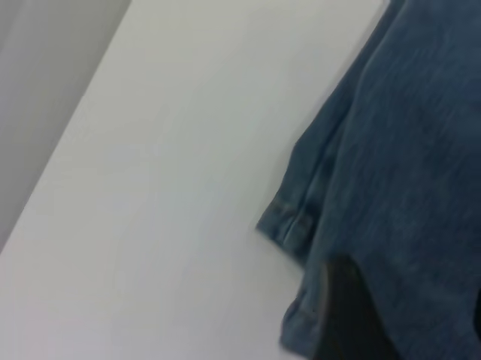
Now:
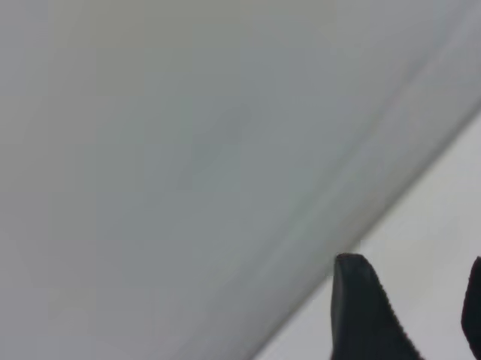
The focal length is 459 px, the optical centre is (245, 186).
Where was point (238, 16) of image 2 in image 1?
out of view
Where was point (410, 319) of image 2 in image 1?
[172, 151]
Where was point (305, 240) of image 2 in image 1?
[23, 79]
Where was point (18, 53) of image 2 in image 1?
out of view
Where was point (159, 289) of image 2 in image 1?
out of view
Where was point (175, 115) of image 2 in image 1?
out of view
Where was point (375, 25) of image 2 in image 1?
out of view
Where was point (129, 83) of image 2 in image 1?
out of view
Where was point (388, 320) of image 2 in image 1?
on the gripper
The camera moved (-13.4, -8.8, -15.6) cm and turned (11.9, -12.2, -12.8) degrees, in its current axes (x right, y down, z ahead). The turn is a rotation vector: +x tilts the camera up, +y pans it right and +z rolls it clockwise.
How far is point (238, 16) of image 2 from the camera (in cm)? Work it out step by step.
Same point in image 1: out of view, so can't triangulate
Estimated depth ≈ 35.9 cm
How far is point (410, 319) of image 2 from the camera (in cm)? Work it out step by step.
Same point in image 1: (172, 151)
Lens distortion: small
With the camera's turn undone = (172, 151) rotated by (-11.9, 12.2, 12.8) degrees = (269, 242)
Shift in x = 269 − 410 = -141 px
Pixels from centre = 269 − 245 = 24 px
Depth = (focal length × move right − pixels from centre × move ahead) ÷ shift = (459 × (-13.4) − 24 × (-15.6)) ÷ (-141) = (-6150.6 − (-374.4)) ÷ (-141) = -5776.2 ÷ (-141) = 41.0 cm
